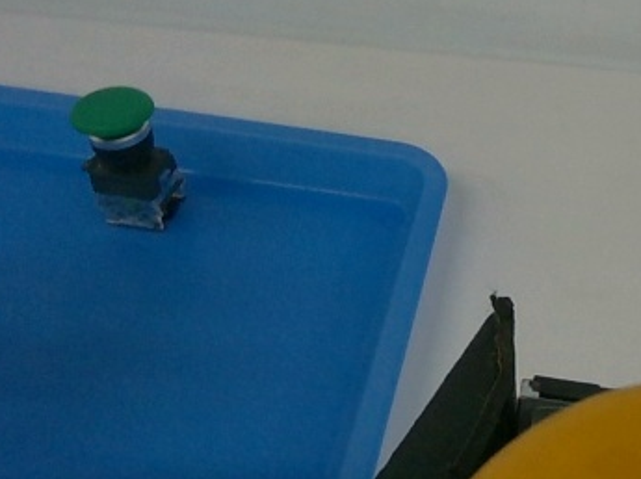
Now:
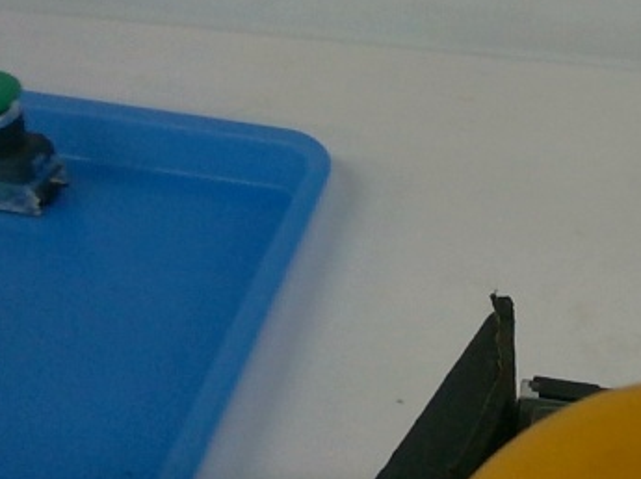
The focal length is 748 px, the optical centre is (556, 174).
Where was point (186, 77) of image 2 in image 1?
[281, 88]
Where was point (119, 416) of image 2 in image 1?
[271, 432]
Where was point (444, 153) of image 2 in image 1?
[545, 164]
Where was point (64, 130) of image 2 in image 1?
[178, 144]
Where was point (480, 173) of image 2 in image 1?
[582, 185]
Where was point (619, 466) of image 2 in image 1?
on the gripper
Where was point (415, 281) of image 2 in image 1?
[536, 294]
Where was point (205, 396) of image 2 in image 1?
[364, 413]
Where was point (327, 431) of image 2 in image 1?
hidden
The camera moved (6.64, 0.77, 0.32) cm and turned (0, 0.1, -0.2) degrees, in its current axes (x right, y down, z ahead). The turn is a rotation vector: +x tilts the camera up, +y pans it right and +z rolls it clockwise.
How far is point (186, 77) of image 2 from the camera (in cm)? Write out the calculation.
In image 1: (281, 88)
Lens distortion: small
With the camera's turn undone = (281, 88) rotated by (0, -0.1, 0.2) degrees = (280, 87)
Parallax in x = 280 − 186 = 94 px
Pixels from centre = 280 − 556 = -276 px
Depth = (focal length × move right − pixels from centre × move ahead) / parallax = (748 × 6.64 − (-276) × 0.32) / 94 = (4966.72 − (-88.32)) / 94 = 5055.04 / 94 = 53.8 cm
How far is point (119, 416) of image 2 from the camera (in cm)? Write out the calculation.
In image 1: (271, 432)
Lens distortion: small
With the camera's turn undone = (271, 432) rotated by (0, -0.1, 0.2) degrees = (269, 431)
Parallax in x = 269 − 119 = 150 px
Pixels from centre = 269 − 556 = -287 px
Depth = (focal length × move right − pixels from centre × move ahead) / parallax = (748 × 6.64 − (-287) × 0.32) / 150 = (4966.72 − (-91.84)) / 150 = 5058.56 / 150 = 33.7 cm
